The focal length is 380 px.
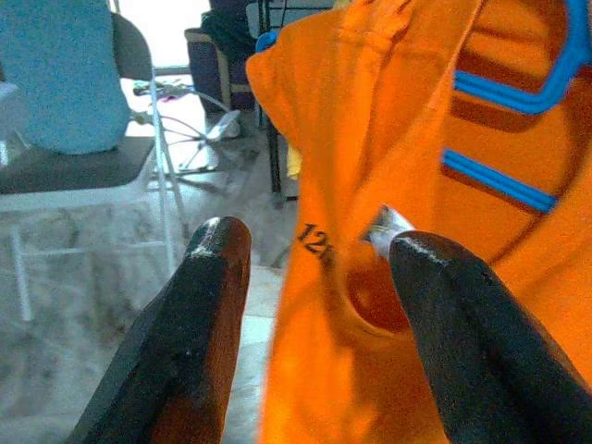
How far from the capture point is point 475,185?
0.669 feet

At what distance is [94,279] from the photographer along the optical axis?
1112 mm

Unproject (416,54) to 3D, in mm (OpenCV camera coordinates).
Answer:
(63, -91, 199)

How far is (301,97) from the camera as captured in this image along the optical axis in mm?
286

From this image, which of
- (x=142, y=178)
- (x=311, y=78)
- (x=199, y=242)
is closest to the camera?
(x=199, y=242)

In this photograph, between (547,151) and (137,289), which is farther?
(137,289)

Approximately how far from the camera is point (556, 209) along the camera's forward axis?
0.171m

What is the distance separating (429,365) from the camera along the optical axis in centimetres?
8.1

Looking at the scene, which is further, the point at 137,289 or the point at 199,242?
the point at 137,289

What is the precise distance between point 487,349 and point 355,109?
0.173 metres

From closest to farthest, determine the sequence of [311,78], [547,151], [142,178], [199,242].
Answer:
[199,242] → [547,151] → [311,78] → [142,178]

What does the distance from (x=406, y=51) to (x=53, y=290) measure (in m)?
1.194

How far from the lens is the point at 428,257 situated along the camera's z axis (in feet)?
0.277

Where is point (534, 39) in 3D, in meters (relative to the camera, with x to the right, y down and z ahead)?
(0.106, -0.083, 0.167)

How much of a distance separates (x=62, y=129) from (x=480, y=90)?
1039 millimetres

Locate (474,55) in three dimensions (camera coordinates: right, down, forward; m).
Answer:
(0.088, -0.084, 0.185)

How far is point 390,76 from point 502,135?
69 mm

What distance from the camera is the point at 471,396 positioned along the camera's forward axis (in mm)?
64

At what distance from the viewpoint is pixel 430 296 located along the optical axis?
0.080 metres

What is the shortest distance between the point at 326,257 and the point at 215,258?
0.641 ft

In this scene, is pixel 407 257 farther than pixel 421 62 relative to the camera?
No

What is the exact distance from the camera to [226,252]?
3.16 inches

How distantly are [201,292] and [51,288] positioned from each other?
1.245 metres
